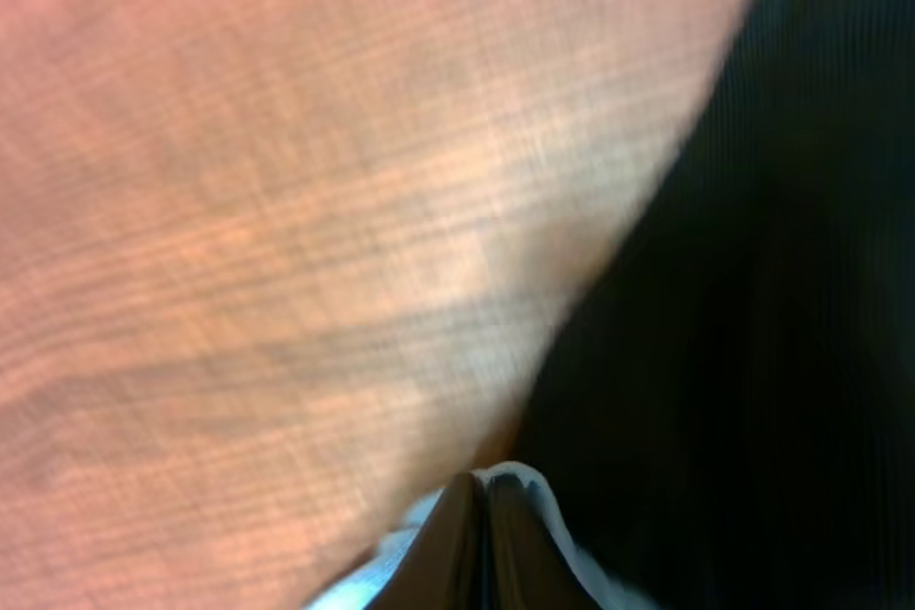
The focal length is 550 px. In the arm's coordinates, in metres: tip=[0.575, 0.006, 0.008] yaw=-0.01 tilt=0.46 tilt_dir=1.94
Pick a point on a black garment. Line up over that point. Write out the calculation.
Black garment: pixel (776, 426)
Where the gripper would land: (494, 480)
Offset right in the image ≈ 0.051 m
Offset up in the image ≈ 0.014 m
Image right, in the arm's axes = (cos(yaw), sin(yaw)) = (cos(-0.01), sin(-0.01)) = (1.000, -0.010)
Image up, in the arm's axes = (-sin(yaw), cos(yaw)) = (0.010, 1.000)
Move = offset right × image right + offset up × image up = 0.051 × (1.000, -0.010) + 0.014 × (0.010, 1.000) = (0.051, 0.013) m
Goal = tip + move = (0.575, 0.006) + (0.051, 0.013) = (0.626, 0.019) m
Length of the move = √(0.051² + 0.013²) = 0.053 m
Lined up before the move (within 0.02 m)? 0.053 ≥ 0.02, so no
